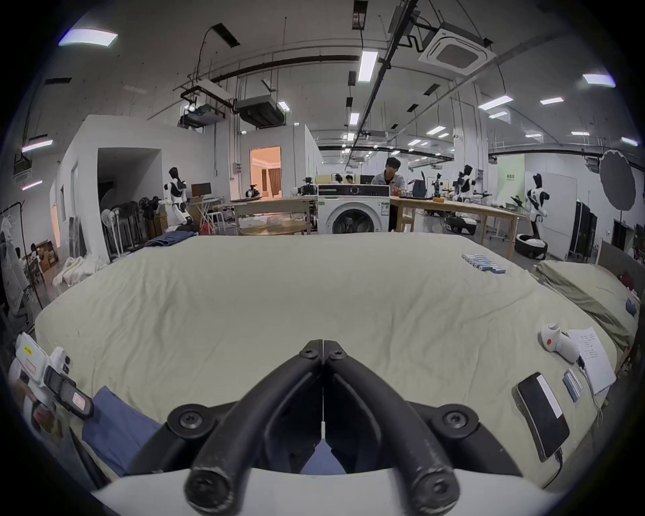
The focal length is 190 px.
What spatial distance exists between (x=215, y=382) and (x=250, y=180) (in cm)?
681.2

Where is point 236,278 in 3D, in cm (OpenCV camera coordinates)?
(-25.9, 6.3, 53.7)

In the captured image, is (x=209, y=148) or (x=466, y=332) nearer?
(x=466, y=332)

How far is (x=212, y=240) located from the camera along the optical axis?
963mm

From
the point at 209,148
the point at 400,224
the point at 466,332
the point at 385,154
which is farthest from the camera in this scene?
the point at 385,154

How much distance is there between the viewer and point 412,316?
361 millimetres

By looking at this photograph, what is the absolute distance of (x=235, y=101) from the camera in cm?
402.5

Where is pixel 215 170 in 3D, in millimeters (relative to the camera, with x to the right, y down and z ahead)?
(-3474, -2848, 5145)

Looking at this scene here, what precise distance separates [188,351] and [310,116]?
935.3 cm

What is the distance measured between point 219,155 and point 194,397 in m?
6.734

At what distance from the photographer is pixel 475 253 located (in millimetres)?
692

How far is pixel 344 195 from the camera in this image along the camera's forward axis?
1.435 metres

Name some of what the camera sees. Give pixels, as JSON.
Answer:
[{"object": "phone", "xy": [541, 418]}, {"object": "shirt", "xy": [114, 426]}]

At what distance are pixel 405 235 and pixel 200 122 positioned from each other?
6664mm

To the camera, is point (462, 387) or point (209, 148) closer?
point (462, 387)

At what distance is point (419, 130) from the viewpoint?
6.442 meters

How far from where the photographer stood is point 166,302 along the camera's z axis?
0.392 metres

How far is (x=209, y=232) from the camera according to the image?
3.879 m
